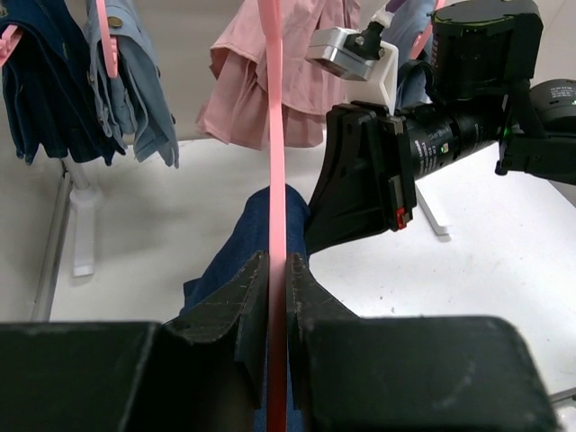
| the spot at pixel x=495, y=67 or the spot at pixel x=514, y=411 farther away | the spot at pixel x=495, y=67 |
| the spot at pixel x=487, y=79 or the spot at pixel x=188, y=142 in front | the spot at pixel x=487, y=79 |
| estimated depth of the spot at pixel x=529, y=85 | 256 millimetres |
| distance from the spot at pixel x=465, y=120 to the spot at pixel x=495, y=67 | 44 millimetres |
| depth separation the spot at pixel x=465, y=120 to the spot at pixel x=52, y=106 | 178 millimetres |
